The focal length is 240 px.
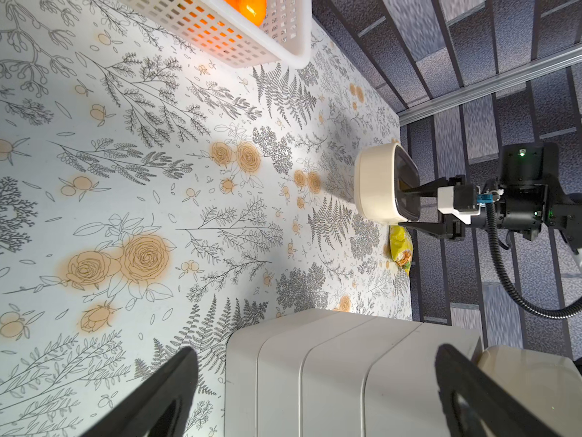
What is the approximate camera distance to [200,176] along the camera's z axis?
297 millimetres

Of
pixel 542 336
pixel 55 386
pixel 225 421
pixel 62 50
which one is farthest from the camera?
pixel 542 336

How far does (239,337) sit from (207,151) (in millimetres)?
208

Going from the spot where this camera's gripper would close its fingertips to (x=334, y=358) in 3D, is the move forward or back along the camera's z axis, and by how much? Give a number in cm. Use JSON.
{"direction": "forward", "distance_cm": 11.4}

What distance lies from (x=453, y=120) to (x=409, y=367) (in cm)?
87.0

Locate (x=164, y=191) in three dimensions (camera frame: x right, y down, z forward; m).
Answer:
(-0.129, -0.027, 0.268)

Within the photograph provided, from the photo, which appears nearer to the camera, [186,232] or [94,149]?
[94,149]

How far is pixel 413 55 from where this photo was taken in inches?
25.21

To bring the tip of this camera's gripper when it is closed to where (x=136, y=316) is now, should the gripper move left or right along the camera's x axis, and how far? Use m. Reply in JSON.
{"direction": "left", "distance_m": 0.149}

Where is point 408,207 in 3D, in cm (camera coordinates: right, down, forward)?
(20.9, -1.8, 41.6)

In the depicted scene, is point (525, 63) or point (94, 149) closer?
point (94, 149)

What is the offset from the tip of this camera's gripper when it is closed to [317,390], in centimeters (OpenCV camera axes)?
(1.3, 8.3, 10.6)

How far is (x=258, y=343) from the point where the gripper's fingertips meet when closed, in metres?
0.192

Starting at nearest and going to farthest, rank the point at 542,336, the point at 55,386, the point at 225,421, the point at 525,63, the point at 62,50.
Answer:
the point at 55,386 < the point at 62,50 < the point at 225,421 < the point at 542,336 < the point at 525,63

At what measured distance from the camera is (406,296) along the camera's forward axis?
733mm

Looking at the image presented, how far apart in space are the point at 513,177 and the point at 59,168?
543 millimetres

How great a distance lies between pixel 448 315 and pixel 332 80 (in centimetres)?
73.4

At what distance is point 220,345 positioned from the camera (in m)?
0.294

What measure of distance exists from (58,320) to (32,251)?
2.04 inches

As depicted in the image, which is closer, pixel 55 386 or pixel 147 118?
pixel 55 386

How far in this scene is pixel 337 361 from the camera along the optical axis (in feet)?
0.668

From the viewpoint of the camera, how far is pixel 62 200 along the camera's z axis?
8.39 inches

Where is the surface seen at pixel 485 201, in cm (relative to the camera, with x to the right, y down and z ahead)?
(29.6, -2.4, 34.6)

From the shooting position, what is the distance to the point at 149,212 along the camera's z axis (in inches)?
10.06

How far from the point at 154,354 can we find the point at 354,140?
1.745ft

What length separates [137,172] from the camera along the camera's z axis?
252 millimetres

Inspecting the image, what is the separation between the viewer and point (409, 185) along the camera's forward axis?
0.433 m
